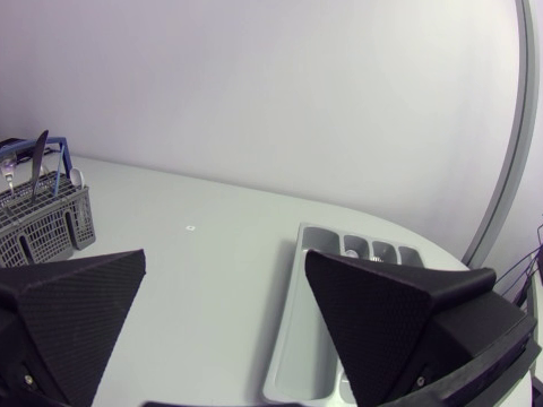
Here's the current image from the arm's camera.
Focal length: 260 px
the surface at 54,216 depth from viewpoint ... 31.4 cm
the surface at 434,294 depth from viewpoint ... 4.5 cm
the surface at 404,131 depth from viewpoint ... 67.2 cm
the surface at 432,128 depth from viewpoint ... 65.5 cm
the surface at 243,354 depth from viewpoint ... 30.1 cm
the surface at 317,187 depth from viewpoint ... 77.5 cm
